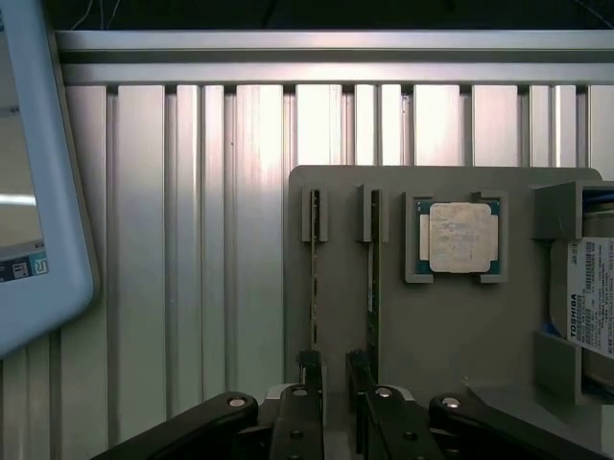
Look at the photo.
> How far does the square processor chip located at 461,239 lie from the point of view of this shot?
232 mm
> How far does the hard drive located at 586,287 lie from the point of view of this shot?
207 mm
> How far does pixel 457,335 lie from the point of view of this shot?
245 mm
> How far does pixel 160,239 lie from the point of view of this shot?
252 mm
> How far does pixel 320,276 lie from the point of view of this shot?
245 mm
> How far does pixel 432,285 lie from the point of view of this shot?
245 mm
